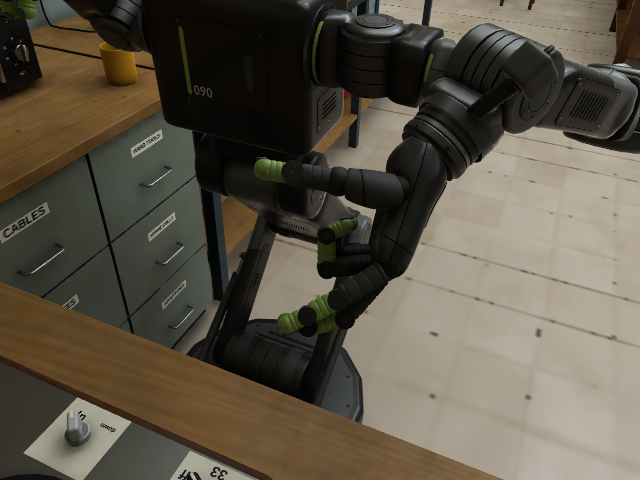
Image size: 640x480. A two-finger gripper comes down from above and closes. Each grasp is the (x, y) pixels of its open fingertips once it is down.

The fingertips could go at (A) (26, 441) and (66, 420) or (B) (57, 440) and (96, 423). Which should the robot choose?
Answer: B

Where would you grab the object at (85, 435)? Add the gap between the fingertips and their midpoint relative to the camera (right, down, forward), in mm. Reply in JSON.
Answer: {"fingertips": [[52, 447], [102, 422]], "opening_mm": 44, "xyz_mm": [-220, 177, 495]}

